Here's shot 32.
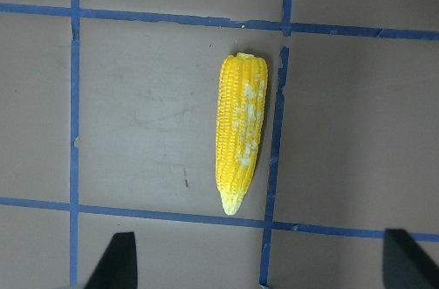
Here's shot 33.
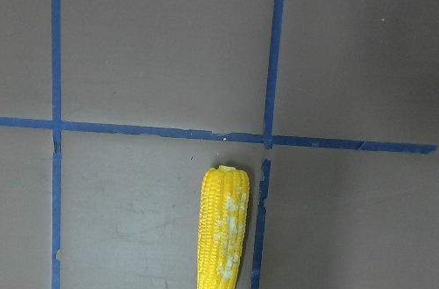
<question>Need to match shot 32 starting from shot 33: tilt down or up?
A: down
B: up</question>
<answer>A: down</answer>
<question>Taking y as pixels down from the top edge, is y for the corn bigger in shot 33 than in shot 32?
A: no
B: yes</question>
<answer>B: yes</answer>
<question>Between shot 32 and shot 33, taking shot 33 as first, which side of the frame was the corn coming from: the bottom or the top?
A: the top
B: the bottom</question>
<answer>B: the bottom</answer>
